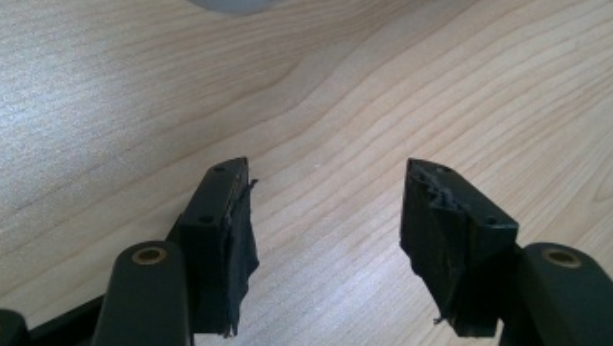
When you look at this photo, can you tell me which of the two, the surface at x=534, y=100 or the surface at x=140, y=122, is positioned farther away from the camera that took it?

The surface at x=534, y=100.

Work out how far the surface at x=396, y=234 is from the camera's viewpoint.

0.152 metres.

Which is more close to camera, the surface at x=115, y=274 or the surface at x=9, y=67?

The surface at x=115, y=274.

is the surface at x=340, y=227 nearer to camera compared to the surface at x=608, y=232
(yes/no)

Yes.

